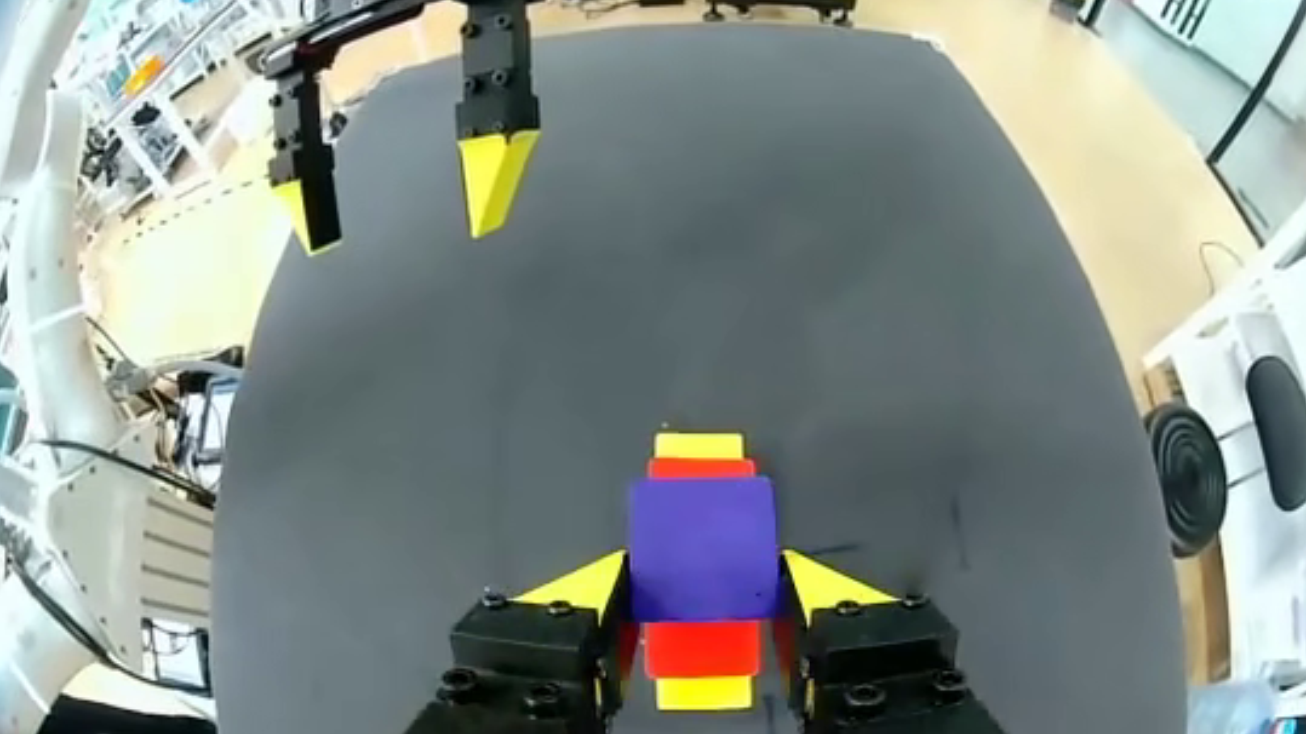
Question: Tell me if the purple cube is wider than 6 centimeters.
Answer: no

